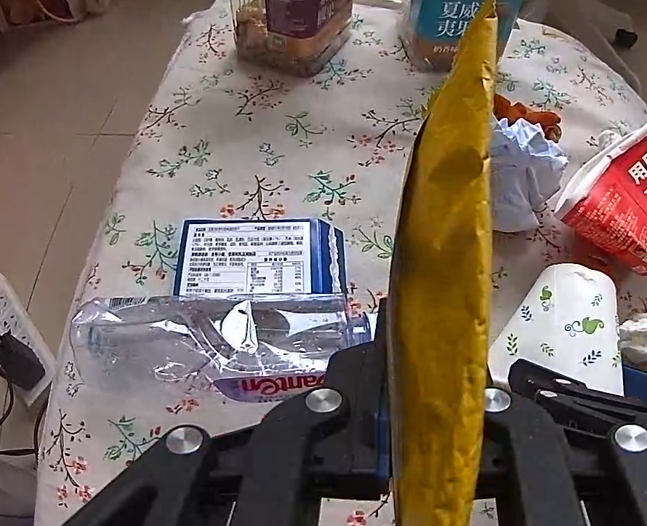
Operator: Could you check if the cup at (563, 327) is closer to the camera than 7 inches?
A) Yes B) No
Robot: B) No
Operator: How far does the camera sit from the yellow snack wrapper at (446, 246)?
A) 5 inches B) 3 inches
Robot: B) 3 inches
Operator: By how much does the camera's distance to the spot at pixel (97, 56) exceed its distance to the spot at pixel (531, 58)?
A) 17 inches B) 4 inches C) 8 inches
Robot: A) 17 inches
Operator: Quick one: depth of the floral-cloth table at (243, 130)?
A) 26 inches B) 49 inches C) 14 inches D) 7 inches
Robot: C) 14 inches
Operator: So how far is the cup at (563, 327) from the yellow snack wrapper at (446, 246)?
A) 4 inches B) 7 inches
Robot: B) 7 inches
